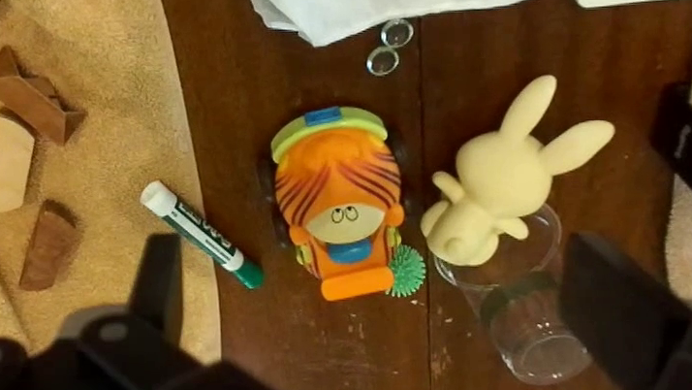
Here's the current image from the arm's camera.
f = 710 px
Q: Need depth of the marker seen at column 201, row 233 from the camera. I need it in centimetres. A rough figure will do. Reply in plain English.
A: From where the picture was taken, the marker seen at column 201, row 233 is about 48 centimetres away.
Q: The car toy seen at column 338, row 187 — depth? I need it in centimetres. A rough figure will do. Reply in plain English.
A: The car toy seen at column 338, row 187 is at a depth of 43 centimetres.
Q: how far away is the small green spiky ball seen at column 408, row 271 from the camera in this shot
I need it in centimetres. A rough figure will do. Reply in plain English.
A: In this image, the depth of the small green spiky ball seen at column 408, row 271 is roughly 52 centimetres.
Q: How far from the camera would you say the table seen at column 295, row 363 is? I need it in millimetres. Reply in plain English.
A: From the lens, the table seen at column 295, row 363 is about 604 millimetres away.
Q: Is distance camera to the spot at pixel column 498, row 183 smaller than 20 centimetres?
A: No
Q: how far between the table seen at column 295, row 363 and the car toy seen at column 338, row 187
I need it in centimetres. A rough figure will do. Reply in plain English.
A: Straight-line distance, the table seen at column 295, row 363 to the car toy seen at column 338, row 187: 23 centimetres.
